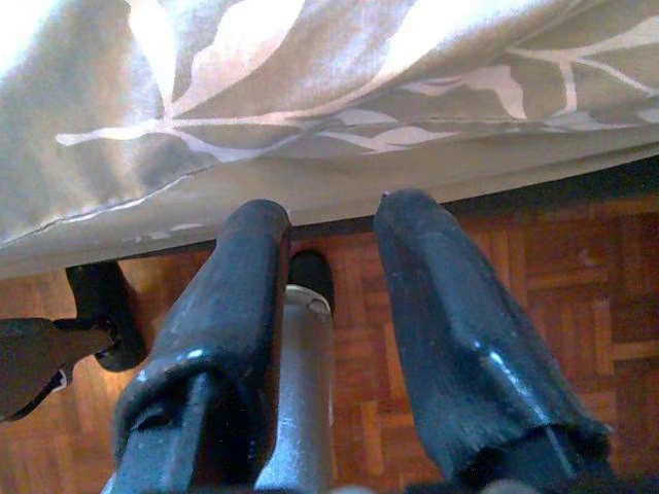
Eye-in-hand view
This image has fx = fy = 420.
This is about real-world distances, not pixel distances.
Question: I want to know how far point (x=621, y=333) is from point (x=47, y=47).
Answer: Around 0.849 m.

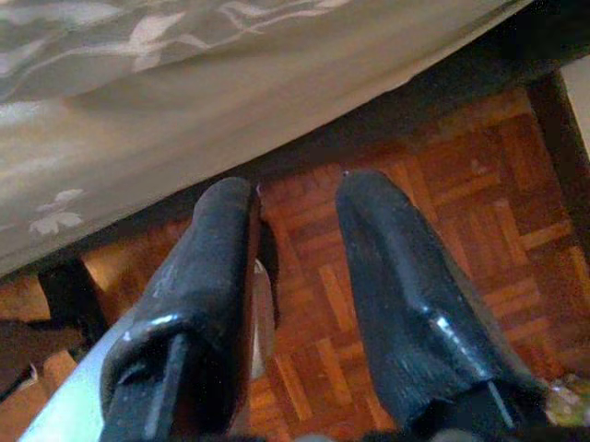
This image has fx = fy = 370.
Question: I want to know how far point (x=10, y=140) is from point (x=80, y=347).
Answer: Around 0.581 m.

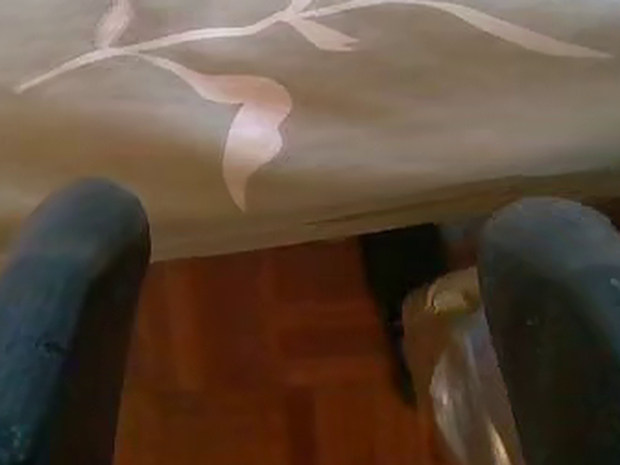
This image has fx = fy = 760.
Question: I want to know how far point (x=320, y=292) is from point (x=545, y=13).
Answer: Around 0.481 m.

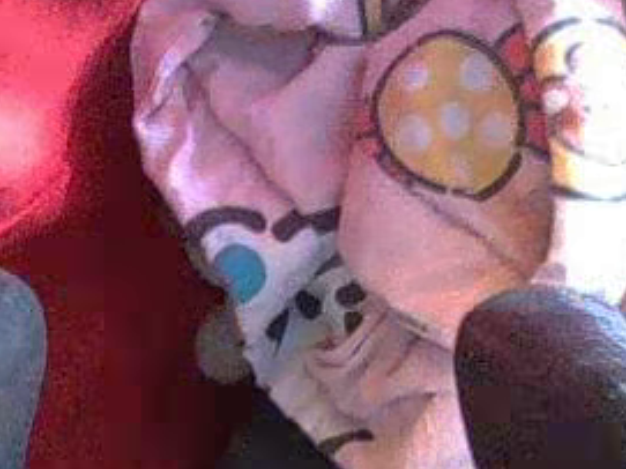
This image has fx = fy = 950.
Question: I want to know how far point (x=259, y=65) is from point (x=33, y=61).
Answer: Around 0.123 m.

